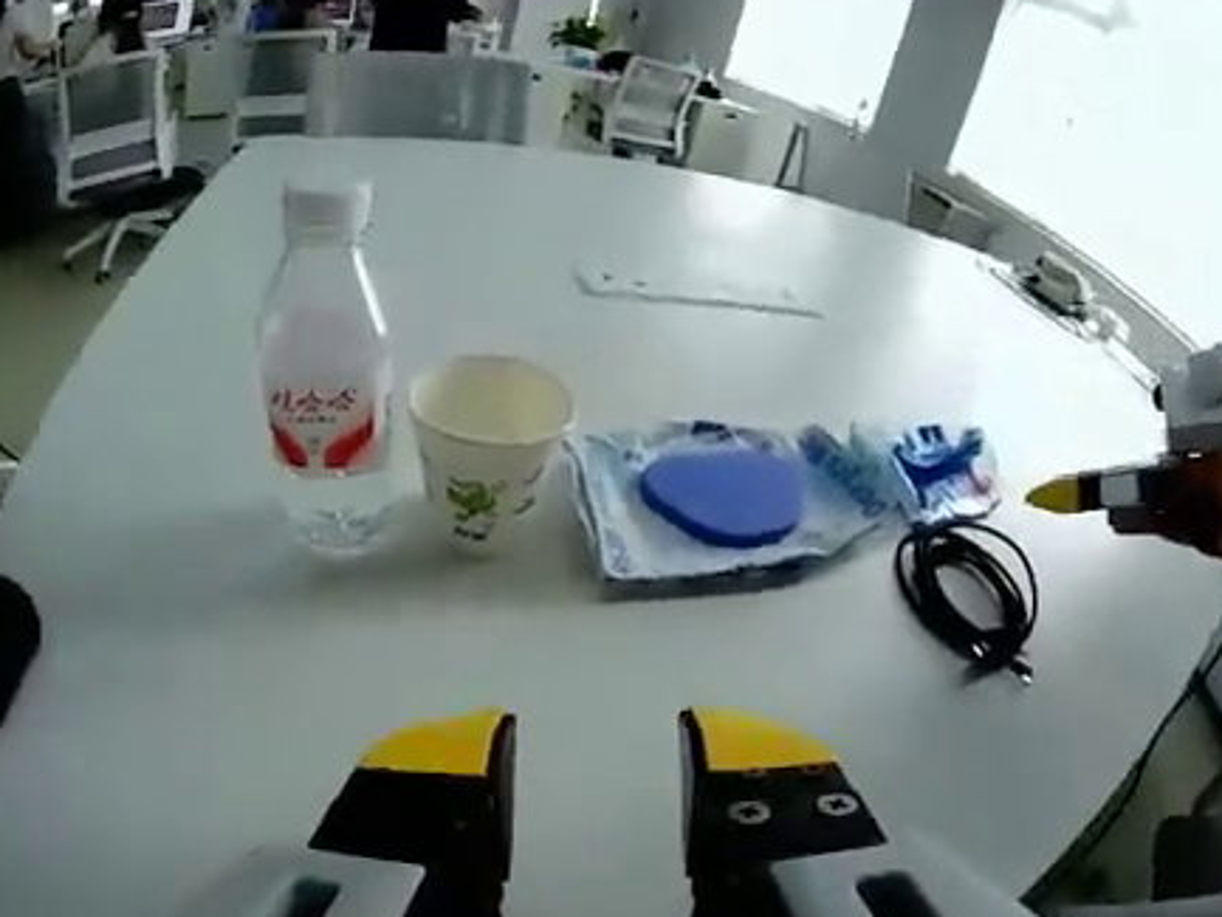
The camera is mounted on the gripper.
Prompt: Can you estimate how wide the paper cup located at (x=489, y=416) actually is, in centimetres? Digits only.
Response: 5.6

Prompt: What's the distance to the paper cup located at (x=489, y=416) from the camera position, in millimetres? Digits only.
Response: 290

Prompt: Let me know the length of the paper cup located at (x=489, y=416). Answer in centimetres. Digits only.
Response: 9.2

